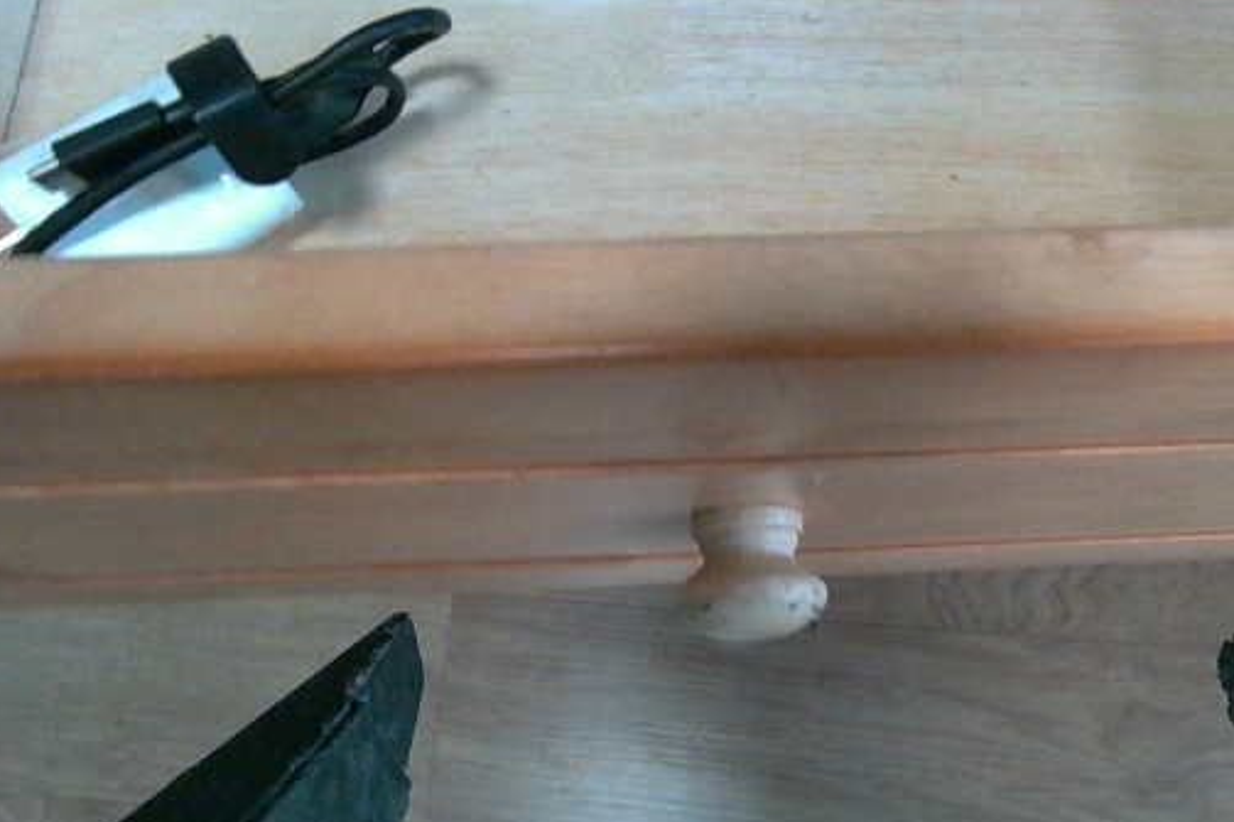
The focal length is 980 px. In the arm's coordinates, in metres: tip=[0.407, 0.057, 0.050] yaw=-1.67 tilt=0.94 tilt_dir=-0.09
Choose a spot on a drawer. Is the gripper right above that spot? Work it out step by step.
Drawer: pixel (727, 435)
Going straight down, the gripper lands at: (746, 799)
Offset right in the image ≈ -0.009 m
Offset up in the image ≈ 0.028 m
Image right, in the arm's axes = (cos(yaw), sin(yaw)) = (cos(-1.67), sin(-1.67)) = (-0.099, -0.995)
Image up, in the arm's axes = (-sin(yaw), cos(yaw)) = (0.995, -0.099)
Move = offset right × image right + offset up × image up = -0.009 × (-0.099, -0.995) + 0.028 × (0.995, -0.099) = (0.029, 0.006) m
Goal = tip + move = (0.407, 0.057) + (0.029, 0.006) = (0.436, 0.063) m
Length of the move = √(0.029² + 0.006²) = 0.030 m
Lined up (within 0.02 m)? 0.030 ≥ 0.02, so no
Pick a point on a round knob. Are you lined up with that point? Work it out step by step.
Round knob: pixel (756, 568)
Going straight down, the gripper lands at: (746, 799)
Offset right in the image ≈ -0.004 m
Offset up in the image ≈ 0.021 m
Image right, in the arm's axes = (cos(yaw), sin(yaw)) = (cos(-1.67), sin(-1.67)) = (-0.099, -0.995)
Image up, in the arm's axes = (-sin(yaw), cos(yaw)) = (0.995, -0.099)
Move = offset right × image right + offset up × image up = -0.004 × (-0.099, -0.995) + 0.021 × (0.995, -0.099) = (0.021, 0.002) m
Goal = tip + move = (0.407, 0.057) + (0.021, 0.002) = (0.428, 0.059) m
Length of the move = √(0.021² + 0.002²) = 0.021 m
Lined up (within 0.02 m)? 0.021 ≥ 0.02, so no
